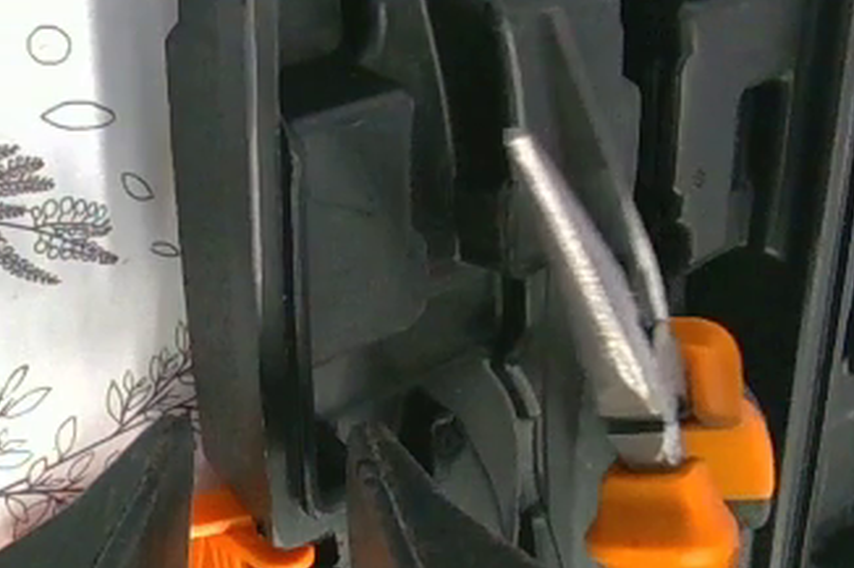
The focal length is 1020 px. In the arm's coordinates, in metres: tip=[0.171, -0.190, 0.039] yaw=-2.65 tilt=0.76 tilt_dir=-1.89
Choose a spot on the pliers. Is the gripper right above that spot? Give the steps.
Pliers: pixel (692, 477)
Where the gripper would land: (262, 436)
Offset right in the picture ≈ 0.052 m
Offset up in the picture ≈ -0.006 m
Picture right, in the arm's axes = (cos(yaw), sin(yaw)) = (cos(-2.65), sin(-2.65)) = (-0.882, -0.472)
Picture up, in the arm's axes = (-sin(yaw), cos(yaw)) = (0.472, -0.882)
Move = offset right × picture right + offset up × picture up = 0.052 × (-0.882, -0.472) + (-0.006) × (0.472, -0.882) = (-0.049, -0.019) m
Target = tip + move = (0.171, -0.190) + (-0.049, -0.019) = (0.122, -0.209) m
Length of the move = √((-0.049)² + (-0.019)²) = 0.053 m
Lined up (within 0.02 m)? 0.053 ≥ 0.02, so no
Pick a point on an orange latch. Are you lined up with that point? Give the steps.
Orange latch: pixel (226, 545)
Where the gripper would land: (262, 436)
Offset right in the picture ≈ -0.003 m
Offset up in the picture ≈ -0.021 m
Picture right, in the arm's axes = (cos(yaw), sin(yaw)) = (cos(-2.65), sin(-2.65)) = (-0.882, -0.472)
Picture up, in the arm's axes = (-sin(yaw), cos(yaw)) = (0.472, -0.882)
Move = offset right × picture right + offset up × picture up = -0.003 × (-0.882, -0.472) + (-0.021) × (0.472, -0.882) = (-0.007, 0.020) m
Target = tip + move = (0.171, -0.190) + (-0.007, 0.020) = (0.164, -0.170) m
Length of the move = √((-0.007)² + 0.020²) = 0.021 m
Lined up (within 0.02 m)? 0.021 ≥ 0.02, so no
